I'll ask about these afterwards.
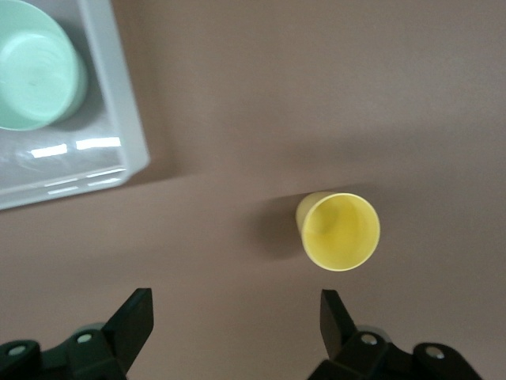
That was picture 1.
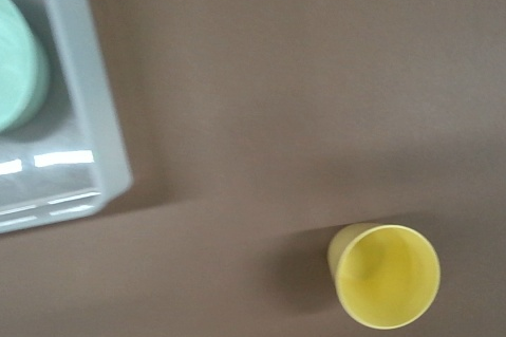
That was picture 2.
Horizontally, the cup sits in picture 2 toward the right.
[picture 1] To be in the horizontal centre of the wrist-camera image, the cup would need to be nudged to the left.
